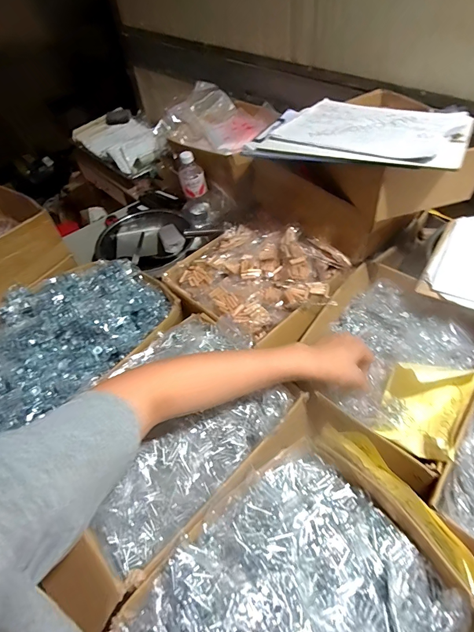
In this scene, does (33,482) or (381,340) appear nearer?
(33,482)

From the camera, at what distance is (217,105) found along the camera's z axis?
3.201ft

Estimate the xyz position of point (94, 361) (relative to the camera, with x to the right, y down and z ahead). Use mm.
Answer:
(-247, 75, 647)

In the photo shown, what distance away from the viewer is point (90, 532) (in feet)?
1.528

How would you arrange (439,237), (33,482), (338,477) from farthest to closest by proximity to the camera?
(439,237) → (338,477) → (33,482)

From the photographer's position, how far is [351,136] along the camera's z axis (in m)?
0.585

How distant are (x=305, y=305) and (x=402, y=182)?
0.261 m

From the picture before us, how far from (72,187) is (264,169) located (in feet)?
5.442

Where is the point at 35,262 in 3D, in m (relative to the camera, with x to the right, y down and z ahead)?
(-0.389, -0.108, 0.707)

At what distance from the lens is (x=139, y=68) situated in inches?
48.06

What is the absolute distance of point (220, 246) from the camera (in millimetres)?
766

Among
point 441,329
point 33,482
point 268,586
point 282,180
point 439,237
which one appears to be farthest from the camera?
point 282,180

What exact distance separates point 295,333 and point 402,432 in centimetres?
23.2

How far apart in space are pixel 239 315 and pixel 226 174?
38.7cm

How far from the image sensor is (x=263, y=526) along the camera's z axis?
1.454ft

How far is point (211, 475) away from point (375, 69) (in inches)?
33.69

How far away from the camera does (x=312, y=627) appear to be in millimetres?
377

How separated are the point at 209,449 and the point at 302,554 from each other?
0.567 ft

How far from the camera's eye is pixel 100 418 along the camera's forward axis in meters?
0.335

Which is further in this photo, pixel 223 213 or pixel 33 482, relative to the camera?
pixel 223 213

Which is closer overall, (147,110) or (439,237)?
(439,237)

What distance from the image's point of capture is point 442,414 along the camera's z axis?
0.524 meters

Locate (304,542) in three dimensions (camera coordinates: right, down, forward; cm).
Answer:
(7.9, 25.5, 43.3)
